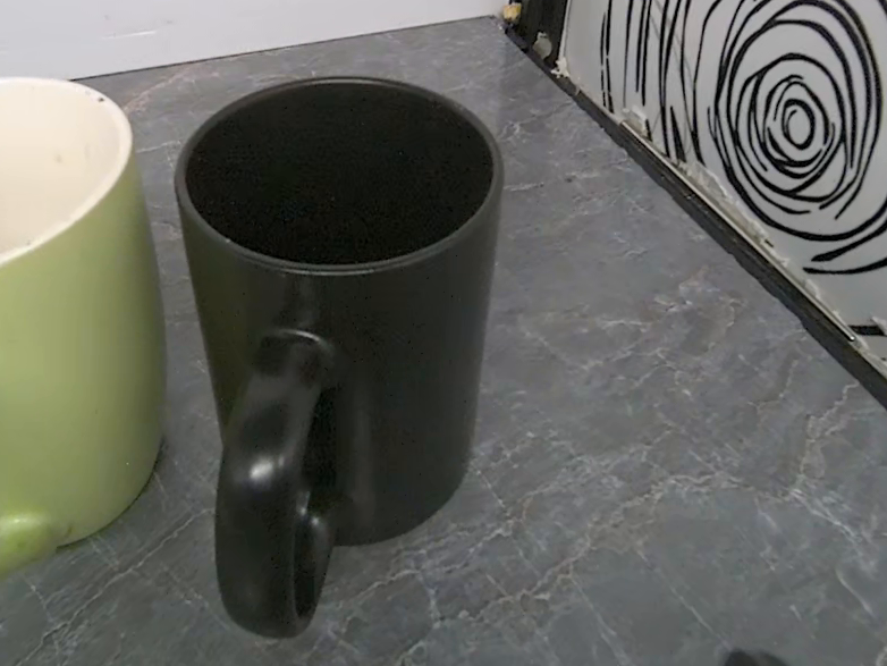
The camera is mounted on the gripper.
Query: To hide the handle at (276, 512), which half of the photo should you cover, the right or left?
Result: left
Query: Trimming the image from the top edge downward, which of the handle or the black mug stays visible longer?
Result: the handle
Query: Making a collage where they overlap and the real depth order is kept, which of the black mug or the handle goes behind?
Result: the black mug
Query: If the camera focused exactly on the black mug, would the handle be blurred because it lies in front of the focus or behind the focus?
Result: in front of the focus
